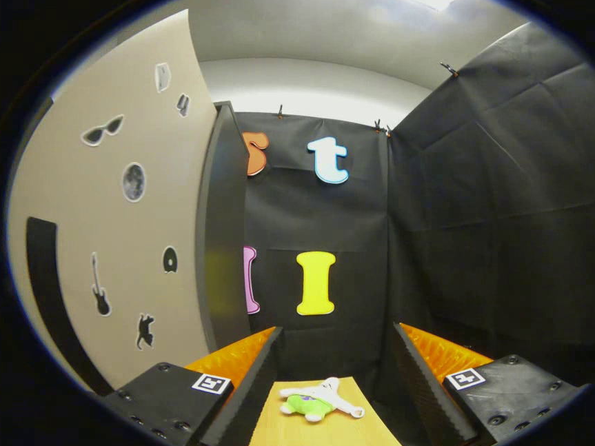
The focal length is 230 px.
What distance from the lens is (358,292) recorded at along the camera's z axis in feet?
2.859

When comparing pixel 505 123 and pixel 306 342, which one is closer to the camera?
pixel 505 123

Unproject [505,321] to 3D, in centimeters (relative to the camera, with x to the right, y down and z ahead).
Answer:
(50.2, 28.3, 31.1)

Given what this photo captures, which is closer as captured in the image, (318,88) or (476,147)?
(476,147)

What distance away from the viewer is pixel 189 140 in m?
0.312

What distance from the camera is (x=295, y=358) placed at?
806mm

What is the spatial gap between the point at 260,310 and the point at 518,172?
1009 millimetres

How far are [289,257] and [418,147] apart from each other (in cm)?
72.4

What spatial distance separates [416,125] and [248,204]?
79.0cm

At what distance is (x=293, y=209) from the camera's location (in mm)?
895

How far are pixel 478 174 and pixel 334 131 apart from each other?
72.1 centimetres

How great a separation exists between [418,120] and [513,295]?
813mm

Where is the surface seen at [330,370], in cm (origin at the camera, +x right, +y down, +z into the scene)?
(12.0, 77.8, 80.9)

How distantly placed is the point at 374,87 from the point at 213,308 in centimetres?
172.2

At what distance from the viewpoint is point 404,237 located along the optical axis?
2.647ft

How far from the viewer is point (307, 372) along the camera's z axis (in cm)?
79.9

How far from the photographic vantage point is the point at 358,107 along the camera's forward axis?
1141 mm

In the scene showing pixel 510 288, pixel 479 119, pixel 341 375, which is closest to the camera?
pixel 510 288

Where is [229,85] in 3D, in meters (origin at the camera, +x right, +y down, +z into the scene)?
(-0.464, -0.953, 1.073)

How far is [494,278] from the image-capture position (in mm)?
380

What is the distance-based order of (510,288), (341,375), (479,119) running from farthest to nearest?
(341,375)
(479,119)
(510,288)

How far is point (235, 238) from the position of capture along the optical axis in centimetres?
57.6
